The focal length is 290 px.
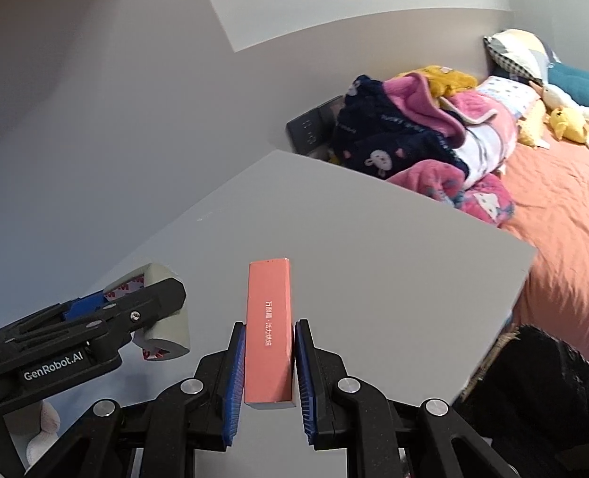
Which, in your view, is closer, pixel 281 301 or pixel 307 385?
pixel 307 385

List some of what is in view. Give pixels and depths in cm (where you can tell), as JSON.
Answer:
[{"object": "corner guard", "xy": [168, 319], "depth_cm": 14.3}, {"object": "orange sheet", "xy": [579, 225]}, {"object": "slim pink box", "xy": [269, 319], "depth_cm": 11.4}, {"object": "dark wall panel", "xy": [310, 126], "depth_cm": 59.5}, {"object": "table", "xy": [366, 234], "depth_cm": 32.8}]

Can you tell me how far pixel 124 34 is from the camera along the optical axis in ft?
1.01

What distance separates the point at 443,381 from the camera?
0.19 meters

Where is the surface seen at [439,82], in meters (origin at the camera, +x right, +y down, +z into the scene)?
(0.339, -0.364, 0.537)

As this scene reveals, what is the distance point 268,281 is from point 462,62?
1349 mm

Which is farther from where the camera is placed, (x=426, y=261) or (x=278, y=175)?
(x=278, y=175)

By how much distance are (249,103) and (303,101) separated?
0.13 metres

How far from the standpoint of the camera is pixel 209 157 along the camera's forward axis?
49.6 centimetres

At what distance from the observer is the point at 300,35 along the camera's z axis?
1.623ft

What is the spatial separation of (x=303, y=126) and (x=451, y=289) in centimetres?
46.5

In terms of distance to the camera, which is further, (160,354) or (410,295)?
(410,295)

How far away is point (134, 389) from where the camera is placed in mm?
260

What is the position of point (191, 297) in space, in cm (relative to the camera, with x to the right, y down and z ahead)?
(-12.8, 7.2, 34.1)

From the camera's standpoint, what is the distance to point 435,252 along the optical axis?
280 mm

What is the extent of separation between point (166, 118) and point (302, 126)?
282 mm

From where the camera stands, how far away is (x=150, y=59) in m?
0.36

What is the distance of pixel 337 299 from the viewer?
278mm
